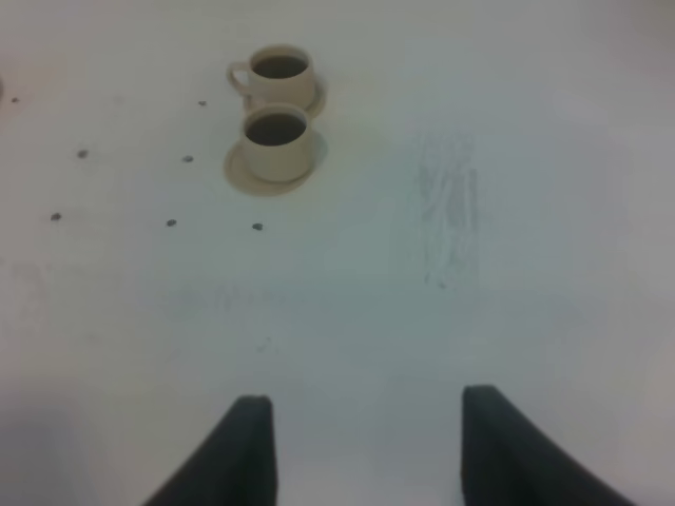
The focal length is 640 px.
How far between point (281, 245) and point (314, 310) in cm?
6.4

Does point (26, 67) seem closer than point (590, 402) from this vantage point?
No

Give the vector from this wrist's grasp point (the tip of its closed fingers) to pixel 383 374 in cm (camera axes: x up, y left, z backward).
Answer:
(-4.2, -2.3, -26.0)

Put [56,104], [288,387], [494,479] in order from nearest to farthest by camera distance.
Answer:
[494,479], [288,387], [56,104]

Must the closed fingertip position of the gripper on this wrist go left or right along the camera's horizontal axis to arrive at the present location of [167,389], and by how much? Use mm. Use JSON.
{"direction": "left", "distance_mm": 104}

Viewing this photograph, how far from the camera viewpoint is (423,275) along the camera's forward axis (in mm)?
428

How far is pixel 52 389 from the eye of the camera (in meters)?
0.385

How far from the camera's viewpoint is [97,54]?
24.68 inches

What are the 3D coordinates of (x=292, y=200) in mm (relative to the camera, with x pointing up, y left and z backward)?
(40, 36, -483)

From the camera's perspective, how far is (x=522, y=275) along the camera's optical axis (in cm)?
42.5

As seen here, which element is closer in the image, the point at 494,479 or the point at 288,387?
the point at 494,479

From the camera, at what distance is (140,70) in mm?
607

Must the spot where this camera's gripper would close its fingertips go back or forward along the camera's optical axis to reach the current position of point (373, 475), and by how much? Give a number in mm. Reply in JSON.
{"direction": "forward", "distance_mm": 220}

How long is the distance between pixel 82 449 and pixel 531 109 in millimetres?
422

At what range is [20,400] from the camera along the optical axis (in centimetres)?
38.1

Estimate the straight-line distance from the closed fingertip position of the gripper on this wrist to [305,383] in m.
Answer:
0.264

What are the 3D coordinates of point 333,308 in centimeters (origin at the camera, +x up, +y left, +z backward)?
(-3.5, 0.4, -41.4)

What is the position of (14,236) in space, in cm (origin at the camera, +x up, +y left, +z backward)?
(1.3, 23.6, -47.0)

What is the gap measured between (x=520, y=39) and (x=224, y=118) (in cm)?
29.0

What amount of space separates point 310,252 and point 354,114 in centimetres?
15.9

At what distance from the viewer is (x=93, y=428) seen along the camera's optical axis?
1.204 ft

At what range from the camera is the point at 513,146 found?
0.511 m

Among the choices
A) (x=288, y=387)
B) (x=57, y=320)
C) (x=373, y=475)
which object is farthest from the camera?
(x=57, y=320)

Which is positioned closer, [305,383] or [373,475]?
[373,475]

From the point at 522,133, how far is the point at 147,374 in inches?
13.41

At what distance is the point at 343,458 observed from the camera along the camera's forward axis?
348 millimetres

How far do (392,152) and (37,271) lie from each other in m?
0.275
